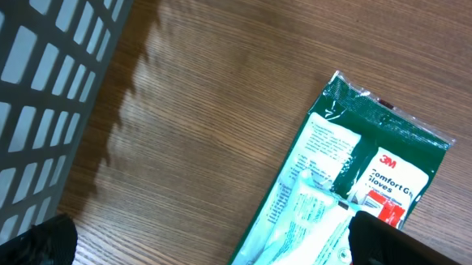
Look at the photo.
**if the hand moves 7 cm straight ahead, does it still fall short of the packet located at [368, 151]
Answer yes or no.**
yes

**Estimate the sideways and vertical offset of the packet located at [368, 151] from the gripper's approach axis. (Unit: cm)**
right 15.1 cm and down 5.4 cm

